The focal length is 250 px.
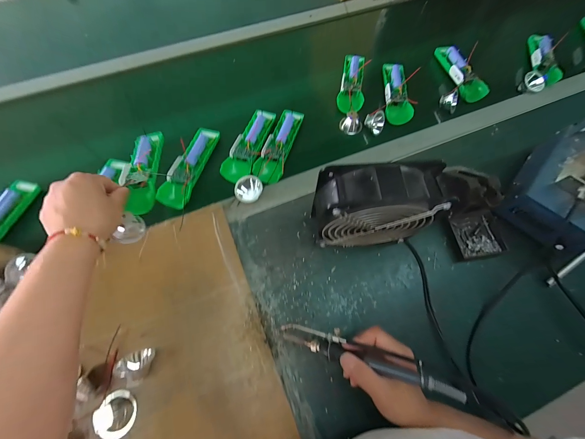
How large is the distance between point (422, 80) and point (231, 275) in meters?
0.56

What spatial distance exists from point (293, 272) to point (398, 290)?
6.17 inches

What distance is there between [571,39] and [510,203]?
0.39 meters

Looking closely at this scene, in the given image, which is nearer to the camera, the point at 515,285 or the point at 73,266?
the point at 73,266

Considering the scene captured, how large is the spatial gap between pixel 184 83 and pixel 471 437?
2.400 feet

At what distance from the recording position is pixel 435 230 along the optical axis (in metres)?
0.39

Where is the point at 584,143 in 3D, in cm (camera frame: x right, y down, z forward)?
(37.3, -9.8, 31.9)

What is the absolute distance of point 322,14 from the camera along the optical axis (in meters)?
0.56

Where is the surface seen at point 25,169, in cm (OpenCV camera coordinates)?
(-68.2, -12.9, 63.7)

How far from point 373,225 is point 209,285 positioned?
0.24 meters

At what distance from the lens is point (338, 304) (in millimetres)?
359

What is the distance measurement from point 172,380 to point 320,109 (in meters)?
0.55

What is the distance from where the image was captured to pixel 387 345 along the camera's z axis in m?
0.28

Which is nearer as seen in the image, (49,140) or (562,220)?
(562,220)

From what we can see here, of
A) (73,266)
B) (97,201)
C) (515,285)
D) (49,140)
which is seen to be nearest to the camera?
(73,266)

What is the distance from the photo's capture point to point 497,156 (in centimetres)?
44.5

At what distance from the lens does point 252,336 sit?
0.34 metres

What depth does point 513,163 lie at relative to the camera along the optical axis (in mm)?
426

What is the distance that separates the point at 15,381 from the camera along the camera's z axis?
0.575ft

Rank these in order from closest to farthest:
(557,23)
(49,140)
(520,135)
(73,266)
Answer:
(73,266)
(520,135)
(557,23)
(49,140)

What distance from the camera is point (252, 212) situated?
41.1 centimetres

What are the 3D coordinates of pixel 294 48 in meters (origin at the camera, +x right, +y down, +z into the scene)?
(0.005, -0.374, 0.546)

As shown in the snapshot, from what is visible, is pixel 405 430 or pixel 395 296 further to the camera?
pixel 395 296
